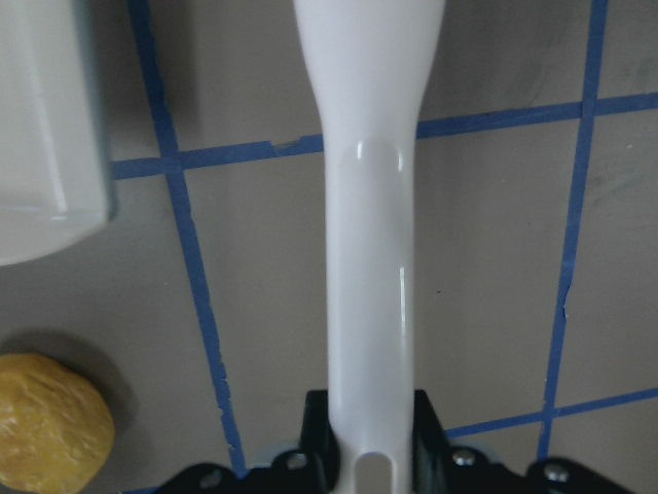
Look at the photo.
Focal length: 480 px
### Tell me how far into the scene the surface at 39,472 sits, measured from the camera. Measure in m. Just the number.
0.265

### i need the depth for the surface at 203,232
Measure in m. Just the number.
0.278

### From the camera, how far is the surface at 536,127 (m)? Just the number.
0.285

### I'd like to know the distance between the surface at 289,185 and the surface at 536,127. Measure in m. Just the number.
0.152

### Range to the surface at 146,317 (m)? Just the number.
0.294

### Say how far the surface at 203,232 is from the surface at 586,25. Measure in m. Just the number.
0.248

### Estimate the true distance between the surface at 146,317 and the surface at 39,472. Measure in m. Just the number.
0.101

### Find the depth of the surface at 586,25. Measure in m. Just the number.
0.266

